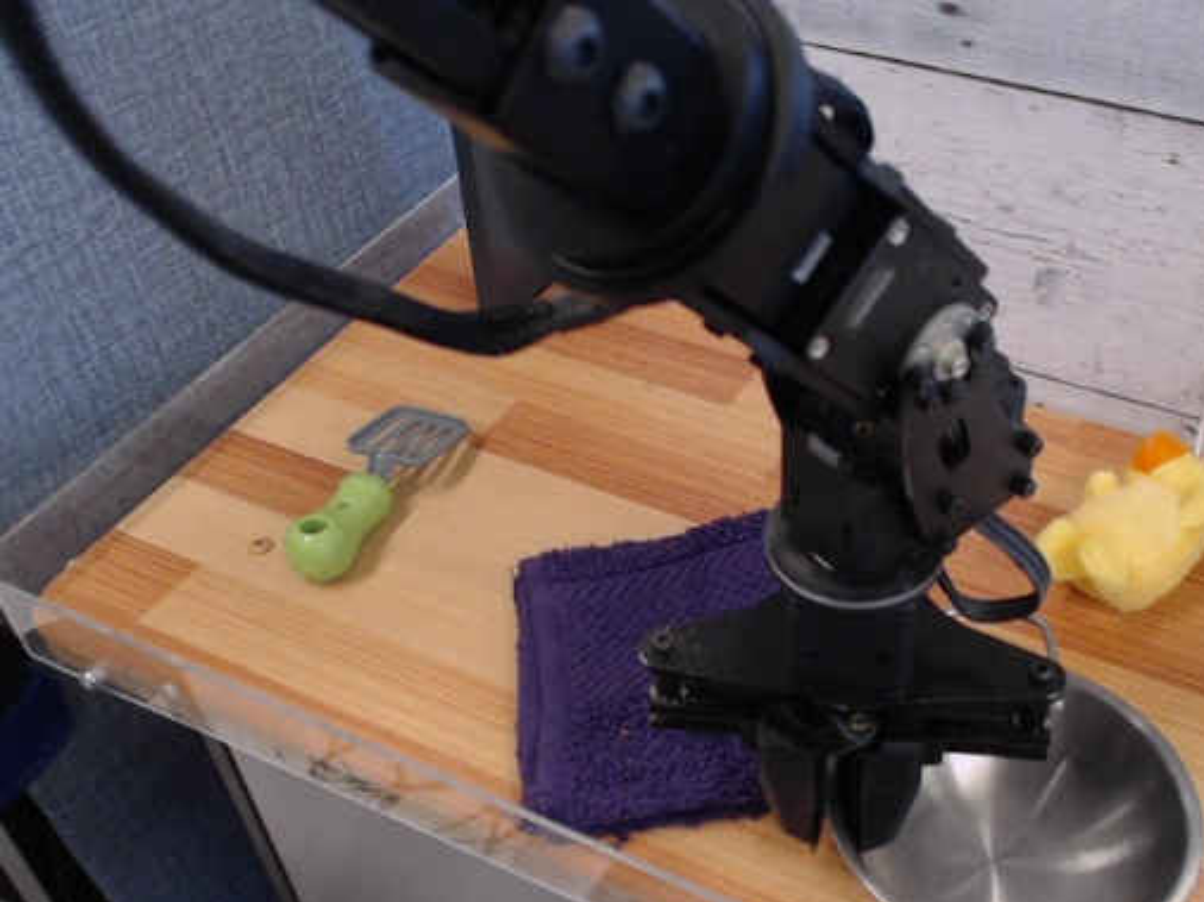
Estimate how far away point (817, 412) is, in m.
0.30
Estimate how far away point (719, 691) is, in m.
0.37
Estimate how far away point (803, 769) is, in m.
0.36
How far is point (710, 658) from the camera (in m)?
0.35
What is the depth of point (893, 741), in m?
0.35
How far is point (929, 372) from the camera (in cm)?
25.5
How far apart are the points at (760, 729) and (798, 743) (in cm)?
1.0
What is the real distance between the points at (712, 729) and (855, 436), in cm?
11.0
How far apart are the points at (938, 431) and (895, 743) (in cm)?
10.9
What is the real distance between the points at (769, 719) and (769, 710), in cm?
0.3
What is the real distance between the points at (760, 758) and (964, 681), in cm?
5.5
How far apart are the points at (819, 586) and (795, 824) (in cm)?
10.1
